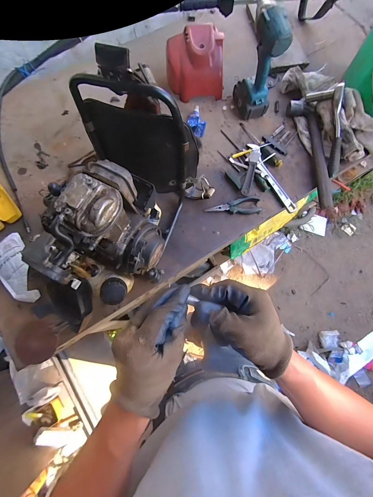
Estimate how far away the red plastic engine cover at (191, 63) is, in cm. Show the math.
Edges: (188, 23), (188, 101)
Physical span across the line of sight ≈ 23.8 cm
Apparent span = 101 − 23 = 78 px
Focal length ≈ 230 px
Depth = focal length × physical span / apparent span = 230 × 23.8 / 78 = 70.2 cm
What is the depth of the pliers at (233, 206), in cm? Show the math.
Edges: (204, 210), (257, 204)
Physical span across the line of sight ≈ 15.0 cm
Apparent span = √((257 − 204)² + (210 − 204)²) = 53 px
Depth = focal length × physical span / apparent span = 230 × 15.0 / 53 = 65.1 cm
